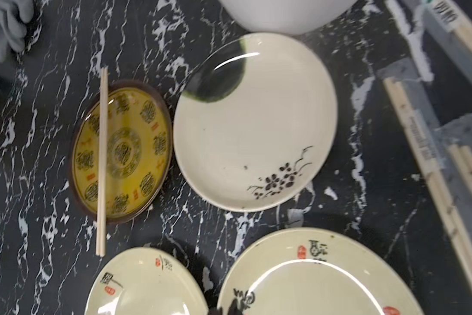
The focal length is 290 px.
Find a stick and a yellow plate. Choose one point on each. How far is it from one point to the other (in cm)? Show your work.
Stick: pixel (104, 78), depth ≈ 33.5 cm
Yellow plate: pixel (138, 113), depth ≈ 33.0 cm
Difference across the image ≈ 5.6 cm
Depth difference = 33.5 − 33.0 = 0.5 cm
Distance = √(difference across the image² + depth difference²) = √(5.6² + 0.5²) = 5.6 cm
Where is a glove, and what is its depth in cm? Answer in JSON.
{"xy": [6, 5], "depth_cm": 44.7}
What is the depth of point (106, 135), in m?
0.323
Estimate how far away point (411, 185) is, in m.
0.212
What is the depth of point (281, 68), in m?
0.260
